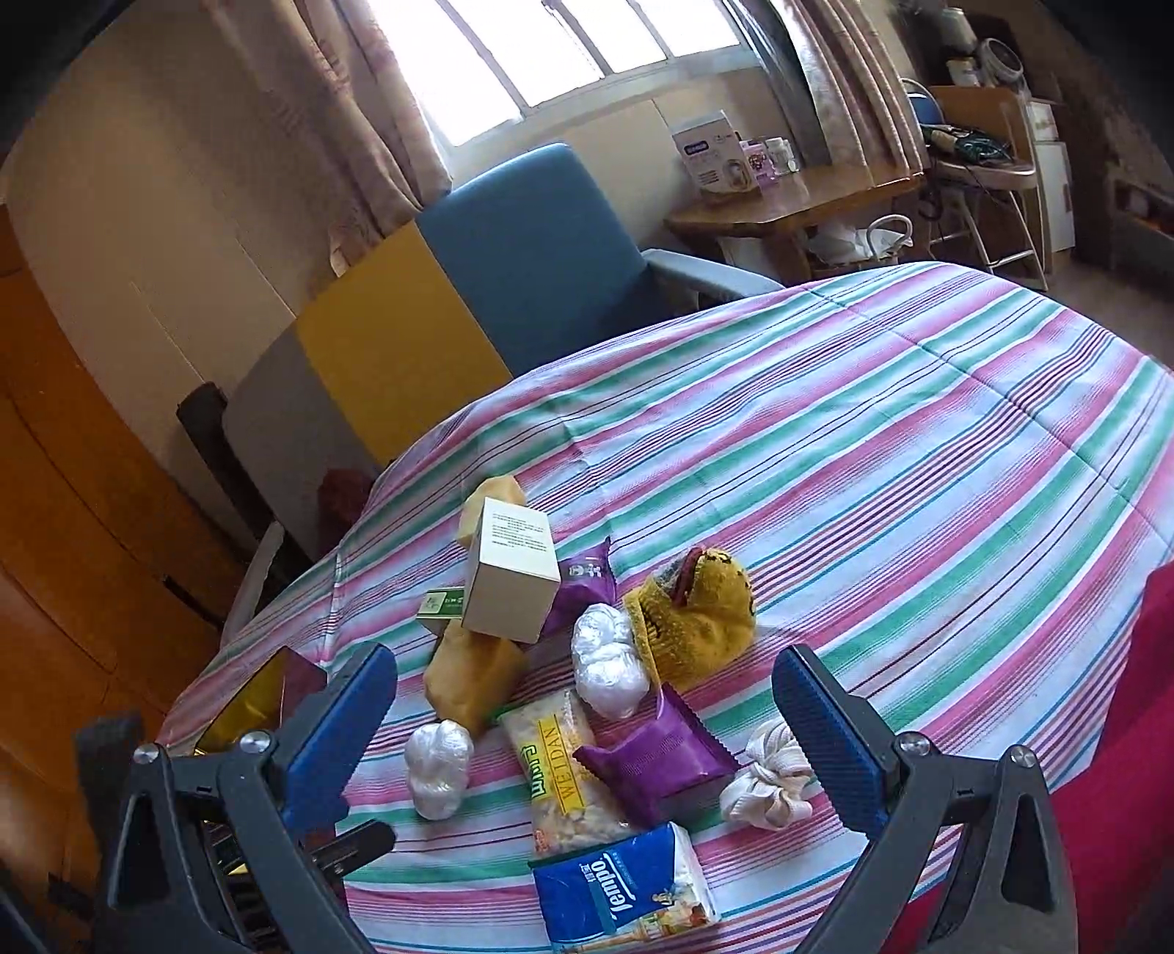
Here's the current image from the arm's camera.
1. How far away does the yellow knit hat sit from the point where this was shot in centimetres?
Approximately 21.7 cm.
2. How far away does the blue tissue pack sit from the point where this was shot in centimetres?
Approximately 13.7 cm.
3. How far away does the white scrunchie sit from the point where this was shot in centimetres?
Approximately 15.2 cm.
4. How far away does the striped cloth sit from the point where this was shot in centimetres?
Approximately 23.7 cm.
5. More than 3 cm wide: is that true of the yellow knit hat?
Yep
